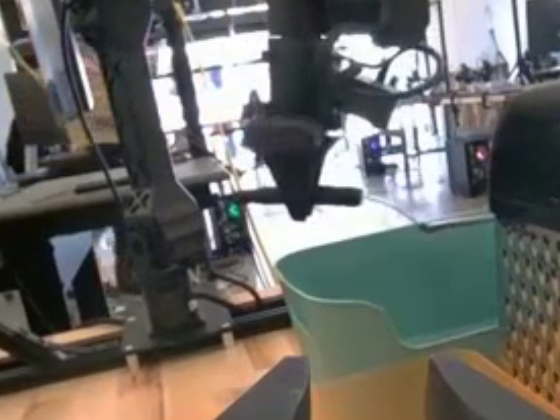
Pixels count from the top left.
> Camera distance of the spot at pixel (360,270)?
I'd say 618mm.
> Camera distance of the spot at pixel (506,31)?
I'd say 5212mm.
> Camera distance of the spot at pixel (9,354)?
I'd say 773mm.
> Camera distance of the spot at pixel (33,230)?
I'd say 1182mm.
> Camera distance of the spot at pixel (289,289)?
I'd say 510mm.
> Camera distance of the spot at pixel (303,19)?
I'd say 525mm.
